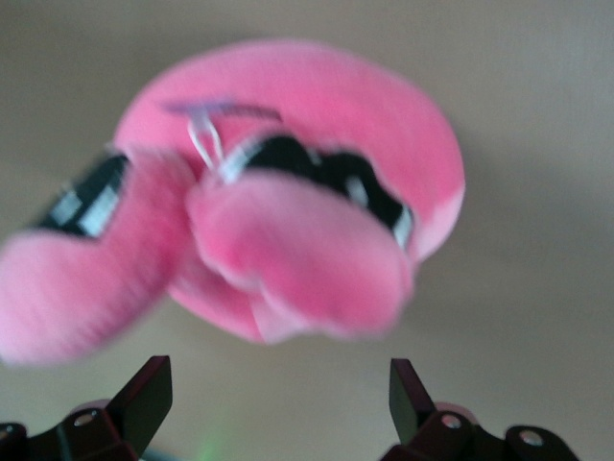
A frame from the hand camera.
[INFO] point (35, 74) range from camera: 266 mm
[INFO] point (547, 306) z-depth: 297 mm
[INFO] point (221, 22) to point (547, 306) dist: 320 mm
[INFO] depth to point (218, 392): 414 mm
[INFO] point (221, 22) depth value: 231 mm
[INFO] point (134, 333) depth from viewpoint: 387 mm
